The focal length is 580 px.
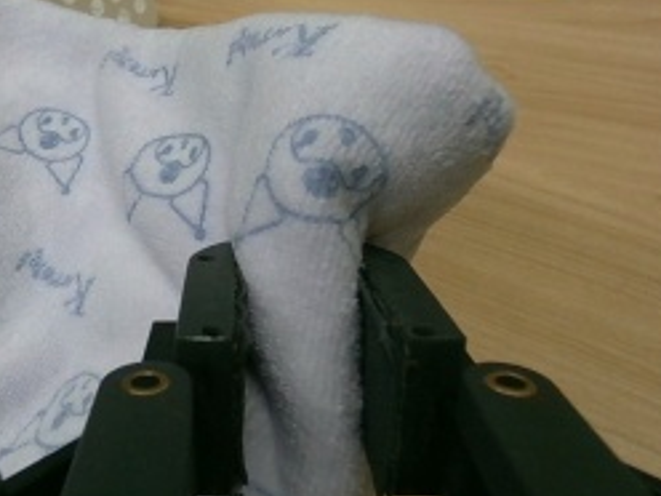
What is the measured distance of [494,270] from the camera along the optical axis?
0.217m

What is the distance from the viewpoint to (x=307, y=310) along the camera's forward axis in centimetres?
8.6

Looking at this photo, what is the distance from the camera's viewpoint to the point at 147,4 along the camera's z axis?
33.0 centimetres

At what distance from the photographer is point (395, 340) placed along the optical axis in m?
0.077

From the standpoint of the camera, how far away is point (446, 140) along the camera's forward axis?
0.093 m

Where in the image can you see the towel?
[118, 201]

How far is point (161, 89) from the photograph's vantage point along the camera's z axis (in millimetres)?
129

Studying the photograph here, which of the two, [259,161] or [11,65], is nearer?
[259,161]

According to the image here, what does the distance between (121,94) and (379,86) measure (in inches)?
2.78

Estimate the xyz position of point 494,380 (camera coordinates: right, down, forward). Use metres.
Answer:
(0.020, 0.016, 0.074)

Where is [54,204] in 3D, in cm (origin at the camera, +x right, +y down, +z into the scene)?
(-6.1, -1.0, 12.0)

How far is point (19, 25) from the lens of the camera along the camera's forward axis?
0.155 meters

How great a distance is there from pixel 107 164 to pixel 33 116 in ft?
0.104

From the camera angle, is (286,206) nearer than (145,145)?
Yes

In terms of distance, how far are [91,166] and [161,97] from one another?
22 millimetres

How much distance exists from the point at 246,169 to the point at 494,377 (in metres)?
0.048

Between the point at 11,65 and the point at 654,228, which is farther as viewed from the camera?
the point at 654,228

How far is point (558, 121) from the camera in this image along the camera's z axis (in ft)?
0.865
